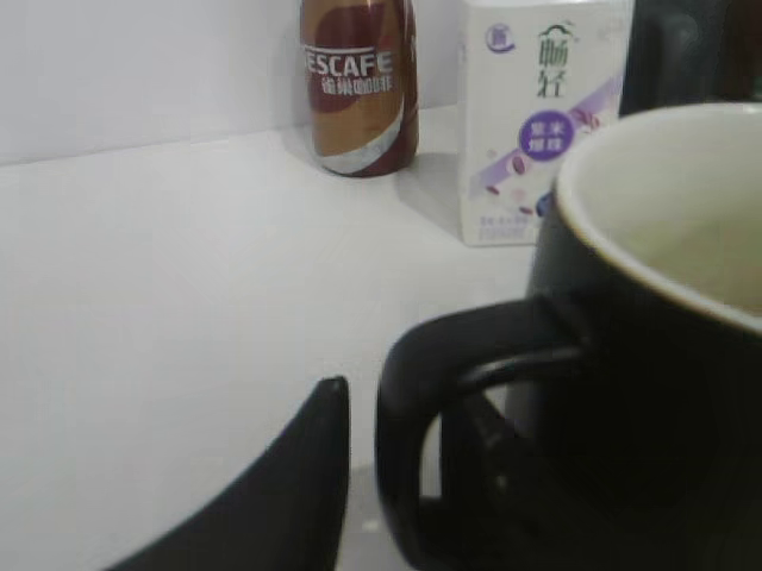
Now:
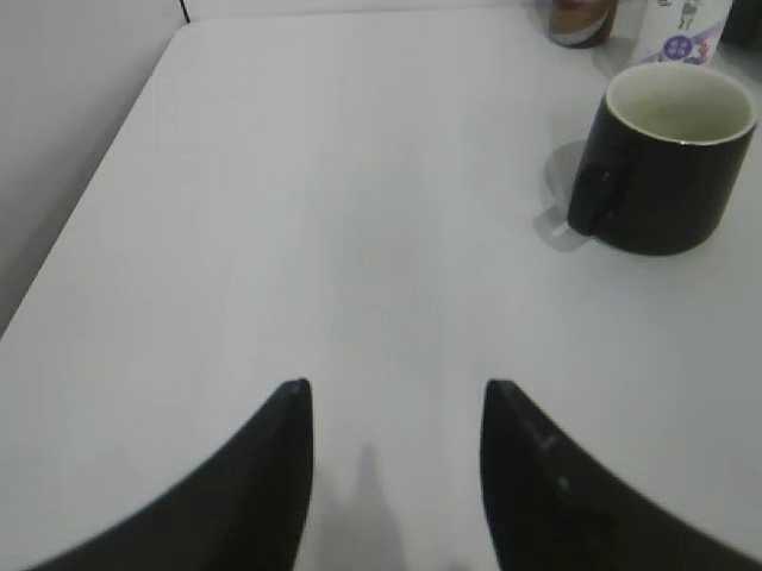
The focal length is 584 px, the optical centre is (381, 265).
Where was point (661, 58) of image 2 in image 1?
[518, 163]
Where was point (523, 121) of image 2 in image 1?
[269, 330]
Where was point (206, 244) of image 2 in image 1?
out of view
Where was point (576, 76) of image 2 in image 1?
[373, 221]
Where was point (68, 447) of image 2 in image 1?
out of view
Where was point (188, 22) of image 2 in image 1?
out of view
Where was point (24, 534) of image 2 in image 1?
out of view
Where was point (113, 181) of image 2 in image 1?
out of view
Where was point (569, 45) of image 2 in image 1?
[352, 174]
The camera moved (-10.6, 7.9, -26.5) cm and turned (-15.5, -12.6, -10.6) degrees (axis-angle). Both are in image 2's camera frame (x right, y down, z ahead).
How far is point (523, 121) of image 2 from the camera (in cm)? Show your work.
Match in image 1: (269, 330)
Lens distortion: small
Corrected for the turn = (269, 330) rotated by (15.5, 12.6, 10.6) degrees = (403, 162)
Disparity in x = 403 - 523 = -120 px
Pixels from centre = 403 - 381 = 22 px
Depth = (focal length · move right - pixels from centre · move ahead) / disparity = (584 · (-10.6) - 22 · (-26.5)) / (-120) = (-6190.4 - (-583)) / (-120) = -5607.4 / (-120) = 46.7 cm
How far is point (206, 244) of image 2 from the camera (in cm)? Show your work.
Match in image 1: out of view, so can't triangulate
Depth by eye ≈ 40.0 cm
